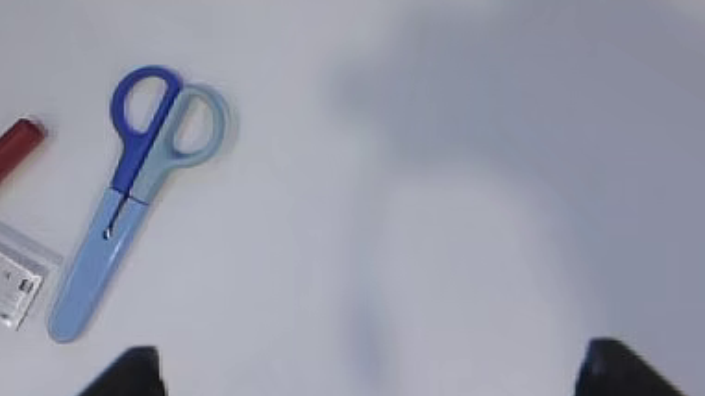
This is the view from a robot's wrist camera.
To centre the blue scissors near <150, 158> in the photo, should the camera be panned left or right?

left

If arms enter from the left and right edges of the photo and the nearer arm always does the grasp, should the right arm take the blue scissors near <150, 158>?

no

